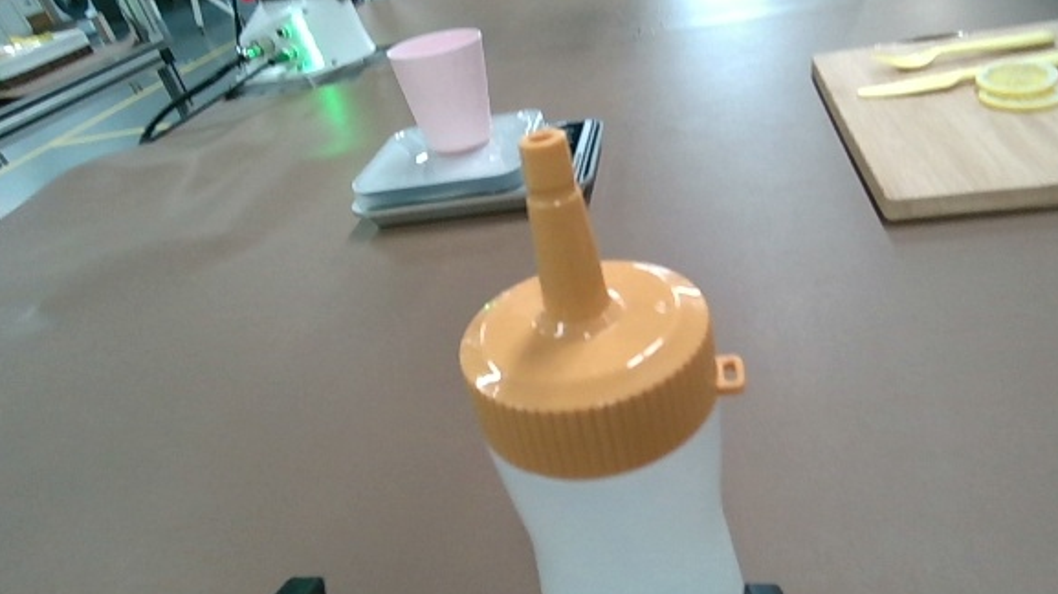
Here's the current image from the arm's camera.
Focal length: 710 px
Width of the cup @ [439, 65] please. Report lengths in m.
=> about 0.066 meters
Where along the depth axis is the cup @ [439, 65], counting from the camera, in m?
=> about 0.541 meters
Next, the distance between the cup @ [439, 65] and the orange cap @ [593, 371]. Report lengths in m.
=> about 0.478 meters
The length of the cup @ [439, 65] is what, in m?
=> about 0.101 meters
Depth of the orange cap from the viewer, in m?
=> about 0.130 meters
